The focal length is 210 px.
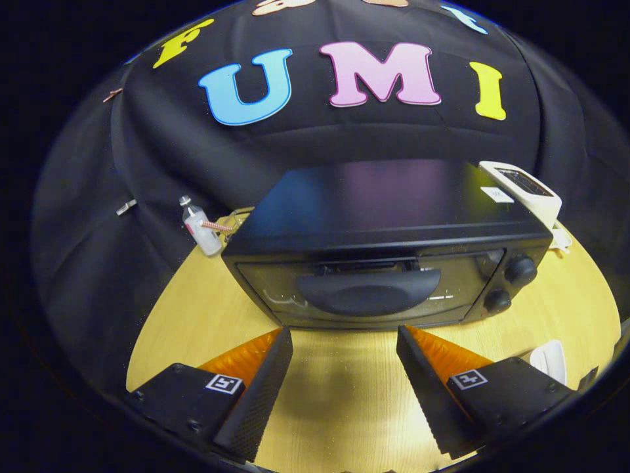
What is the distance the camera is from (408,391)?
174 mm

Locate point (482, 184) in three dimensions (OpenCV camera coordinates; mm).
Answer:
(205, -79, 200)

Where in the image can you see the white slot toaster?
(527, 190)

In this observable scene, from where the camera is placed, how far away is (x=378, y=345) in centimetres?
24.5

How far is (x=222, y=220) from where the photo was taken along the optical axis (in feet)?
2.450

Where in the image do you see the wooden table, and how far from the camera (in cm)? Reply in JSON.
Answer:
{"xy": [334, 394], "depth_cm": 19.8}

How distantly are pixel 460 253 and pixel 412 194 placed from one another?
96mm

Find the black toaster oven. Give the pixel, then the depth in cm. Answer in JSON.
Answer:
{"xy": [386, 263], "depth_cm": 15.7}

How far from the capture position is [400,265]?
0.155 m

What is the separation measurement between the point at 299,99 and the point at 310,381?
81.6cm

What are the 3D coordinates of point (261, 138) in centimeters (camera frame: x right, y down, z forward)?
(-19.5, -38.9, 66.6)

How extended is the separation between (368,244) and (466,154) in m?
0.801

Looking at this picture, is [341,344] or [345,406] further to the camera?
[341,344]

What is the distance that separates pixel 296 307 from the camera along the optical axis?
22.7 cm

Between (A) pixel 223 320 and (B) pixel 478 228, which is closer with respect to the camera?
(B) pixel 478 228

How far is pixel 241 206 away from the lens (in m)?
0.833

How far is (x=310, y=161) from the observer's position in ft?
2.349

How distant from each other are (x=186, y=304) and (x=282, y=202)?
37.3cm

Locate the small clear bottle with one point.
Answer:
(199, 232)

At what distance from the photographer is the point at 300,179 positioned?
1.021 ft

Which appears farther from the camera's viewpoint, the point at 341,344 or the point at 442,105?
the point at 442,105
